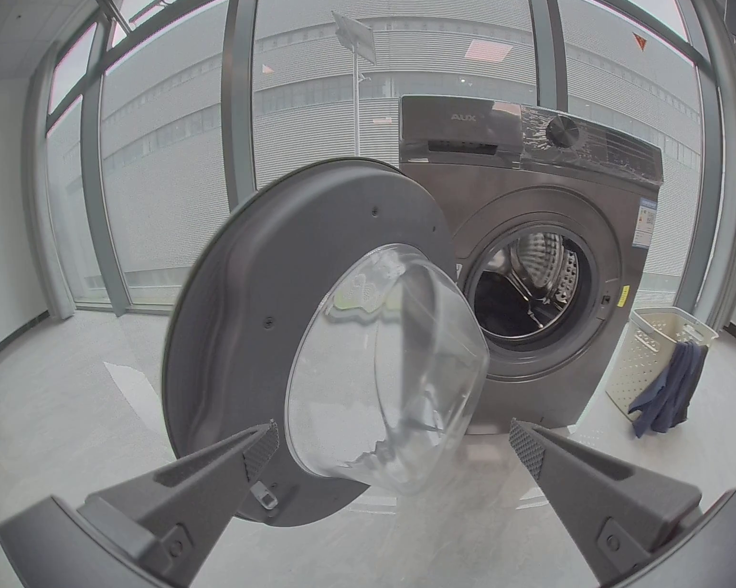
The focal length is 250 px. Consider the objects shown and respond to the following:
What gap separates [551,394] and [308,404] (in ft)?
2.231

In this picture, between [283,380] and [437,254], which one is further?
[437,254]

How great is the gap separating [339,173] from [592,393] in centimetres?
85.2

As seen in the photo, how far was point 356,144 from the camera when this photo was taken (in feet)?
3.485

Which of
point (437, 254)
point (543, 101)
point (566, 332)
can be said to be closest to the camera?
point (437, 254)

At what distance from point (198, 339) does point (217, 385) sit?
0.103 ft

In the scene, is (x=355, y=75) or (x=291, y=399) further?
(x=355, y=75)

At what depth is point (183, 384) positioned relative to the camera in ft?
0.435

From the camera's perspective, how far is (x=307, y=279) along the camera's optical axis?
0.173 meters

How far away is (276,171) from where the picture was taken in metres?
1.157

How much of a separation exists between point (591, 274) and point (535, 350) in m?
0.219

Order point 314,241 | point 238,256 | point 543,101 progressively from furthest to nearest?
1. point 543,101
2. point 314,241
3. point 238,256

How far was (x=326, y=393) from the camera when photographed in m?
0.193

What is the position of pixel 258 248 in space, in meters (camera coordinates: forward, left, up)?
(0.141, 0.065, 0.027)

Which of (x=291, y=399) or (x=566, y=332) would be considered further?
(x=566, y=332)

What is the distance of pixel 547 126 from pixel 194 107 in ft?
4.972

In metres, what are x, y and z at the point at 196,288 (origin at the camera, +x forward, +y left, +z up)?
(0.134, 0.103, 0.004)

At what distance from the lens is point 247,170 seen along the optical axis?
1109mm

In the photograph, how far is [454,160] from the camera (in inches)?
15.06

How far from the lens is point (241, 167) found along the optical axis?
3.517 ft

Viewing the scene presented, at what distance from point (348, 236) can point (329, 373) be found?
111mm

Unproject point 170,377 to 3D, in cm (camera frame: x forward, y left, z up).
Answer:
(12.7, 12.3, -5.0)

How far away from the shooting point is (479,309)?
2.493ft
